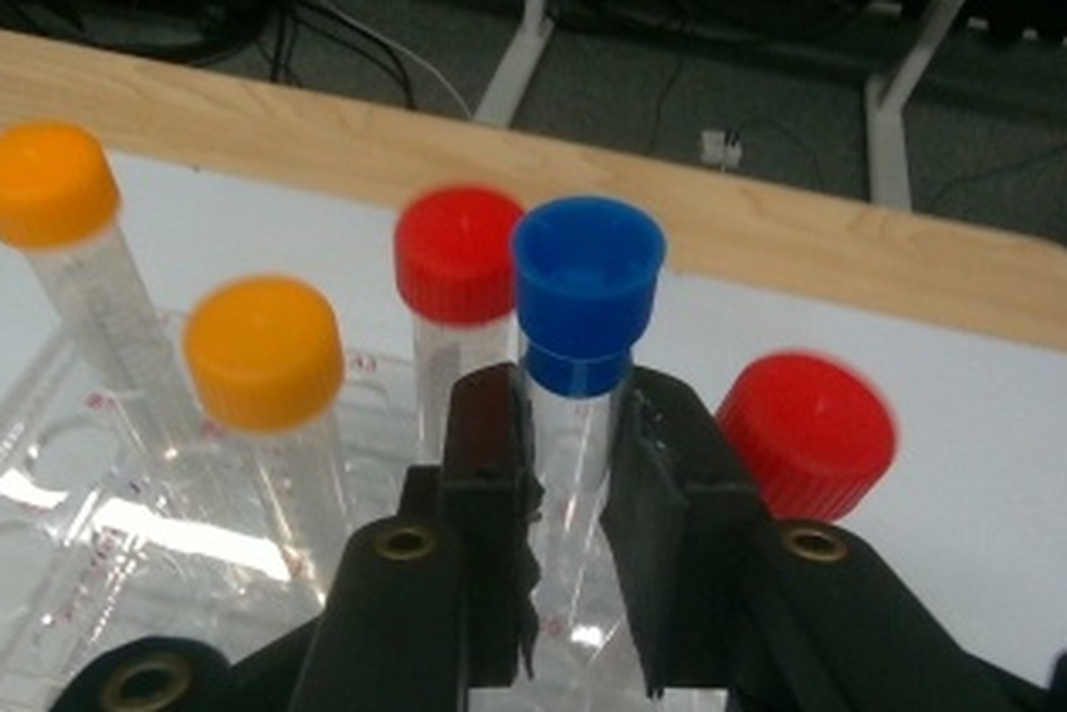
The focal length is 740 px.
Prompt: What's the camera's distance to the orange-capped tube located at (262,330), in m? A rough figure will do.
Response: 0.10m

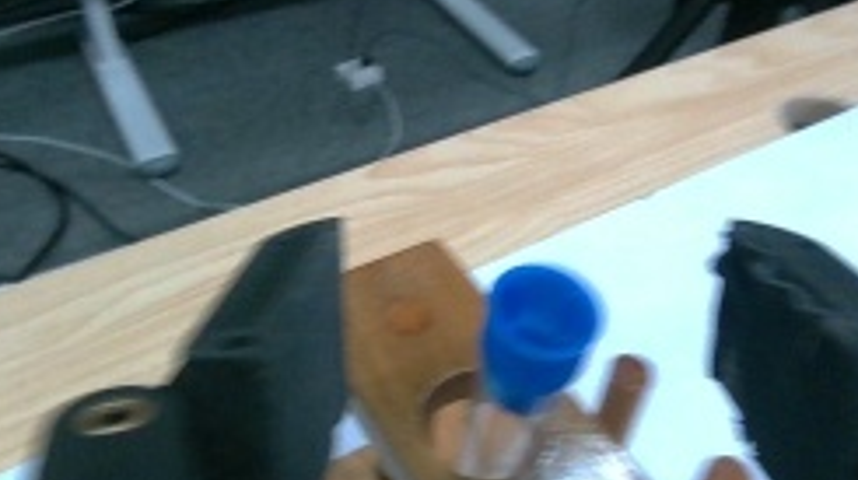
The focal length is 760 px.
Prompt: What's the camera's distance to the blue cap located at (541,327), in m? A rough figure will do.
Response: 0.11m

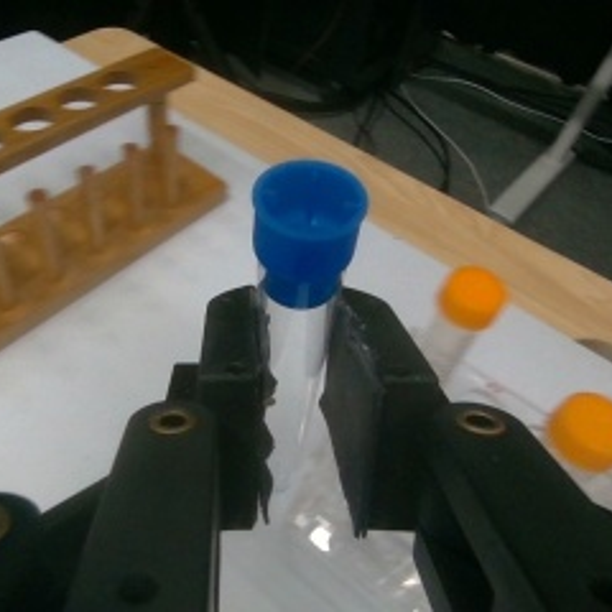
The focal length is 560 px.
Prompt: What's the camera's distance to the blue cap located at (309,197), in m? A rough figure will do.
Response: 0.07m

